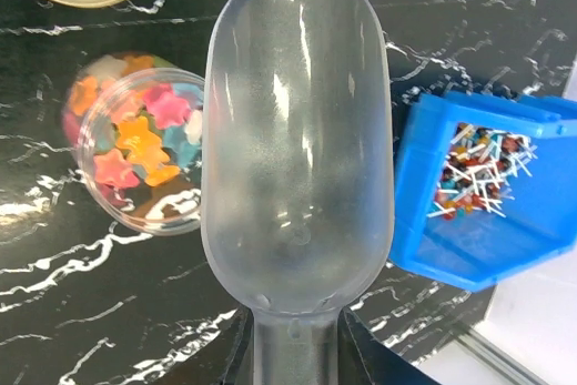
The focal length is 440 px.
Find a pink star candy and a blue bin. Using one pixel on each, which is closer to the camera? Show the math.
Pink star candy: at (113, 171), depth ~ 24.6 cm
Blue bin: at (476, 250), depth ~ 44.5 cm
Depths: 24.6 < 44.5
Answer: pink star candy
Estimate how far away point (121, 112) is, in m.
0.232
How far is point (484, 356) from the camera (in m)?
0.764
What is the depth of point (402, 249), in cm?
40.1
